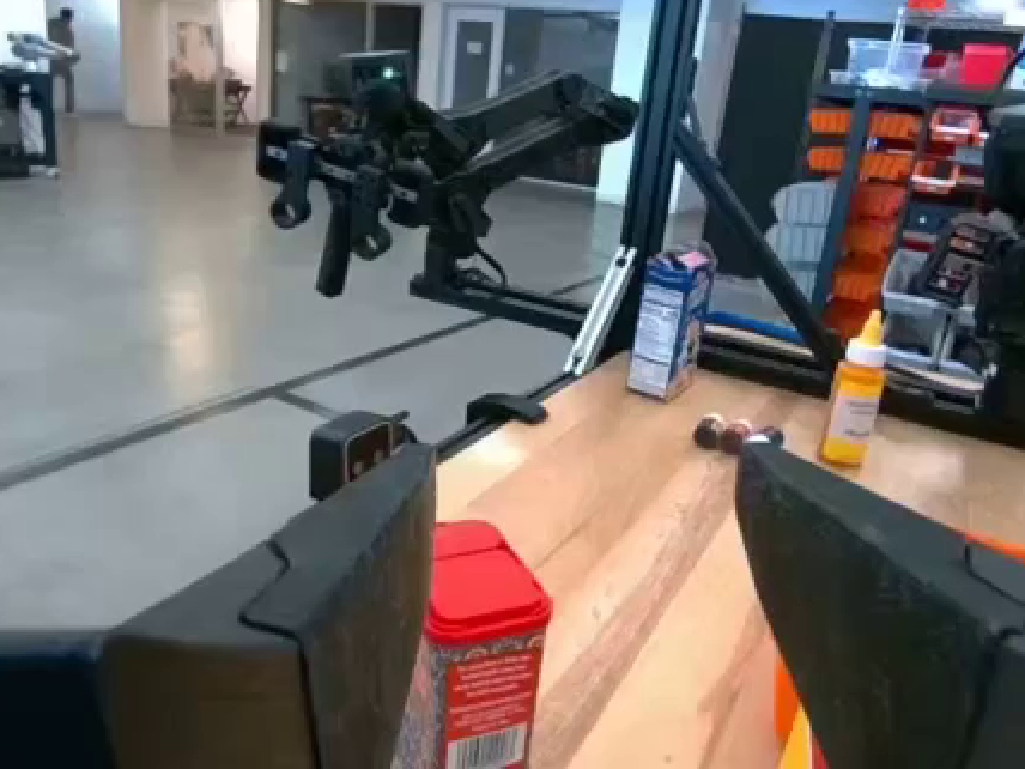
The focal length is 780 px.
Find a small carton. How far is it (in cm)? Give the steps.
Pixel: (678, 274)
Opposite edges: (658, 395), (684, 249)
Span in pixels = √((684 - 658)² + (395 - 249)²) = 148 px
Real span ≈ 12.9 cm
Depth = focal length × real span / span in pixels = 780 × 12.9 / 148 = 68.0 cm
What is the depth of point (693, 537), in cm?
47.3
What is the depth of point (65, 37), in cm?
523.4
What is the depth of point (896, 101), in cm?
234.1
